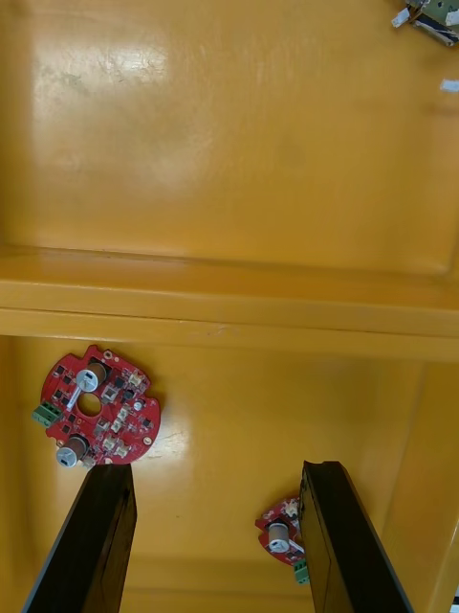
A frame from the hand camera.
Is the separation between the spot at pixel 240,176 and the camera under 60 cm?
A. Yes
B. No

A.

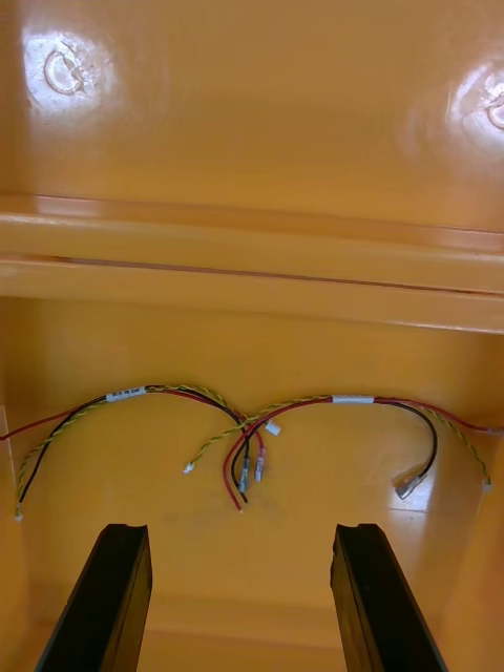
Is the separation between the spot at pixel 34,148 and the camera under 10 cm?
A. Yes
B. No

B.

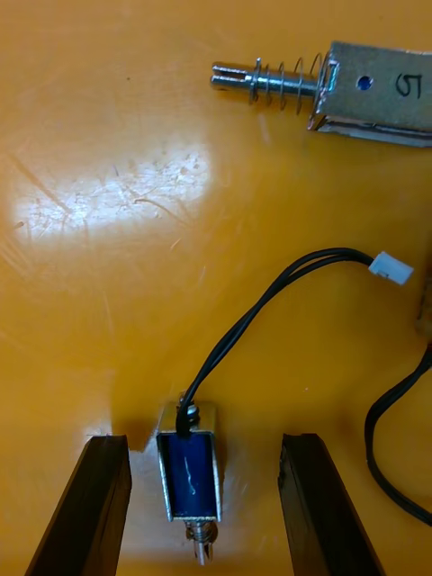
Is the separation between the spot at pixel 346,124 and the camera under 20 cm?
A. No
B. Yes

B.

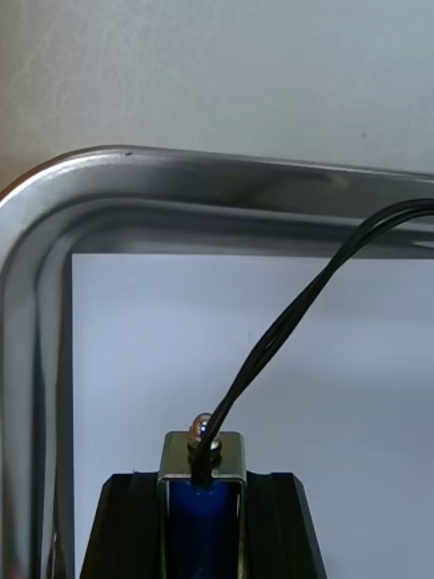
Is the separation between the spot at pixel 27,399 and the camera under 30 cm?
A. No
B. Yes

B.

